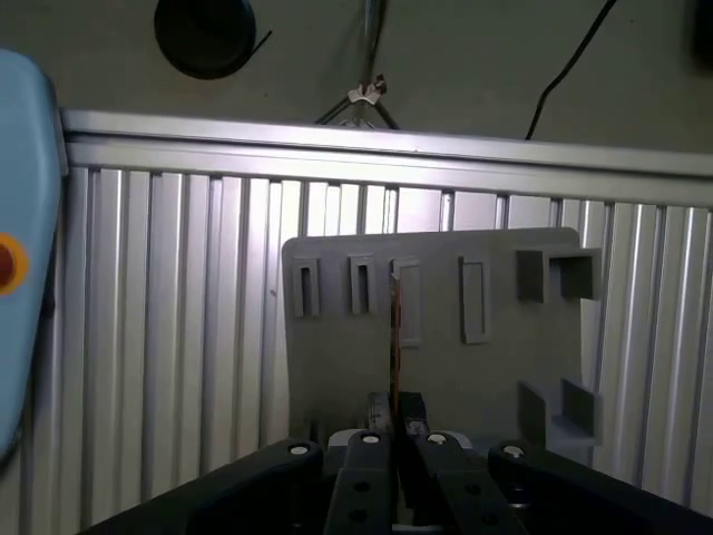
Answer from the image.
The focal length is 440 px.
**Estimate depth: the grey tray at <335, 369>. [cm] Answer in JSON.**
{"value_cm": 29.9}

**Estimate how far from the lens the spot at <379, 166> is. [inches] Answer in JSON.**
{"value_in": 11.9}

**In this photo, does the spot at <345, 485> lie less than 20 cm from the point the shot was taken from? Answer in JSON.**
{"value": true}

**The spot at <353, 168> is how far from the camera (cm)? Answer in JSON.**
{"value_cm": 30.0}

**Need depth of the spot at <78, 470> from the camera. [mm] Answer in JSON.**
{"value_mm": 297}

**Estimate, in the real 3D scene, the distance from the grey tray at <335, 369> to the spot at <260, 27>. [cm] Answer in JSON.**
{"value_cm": 105.2}

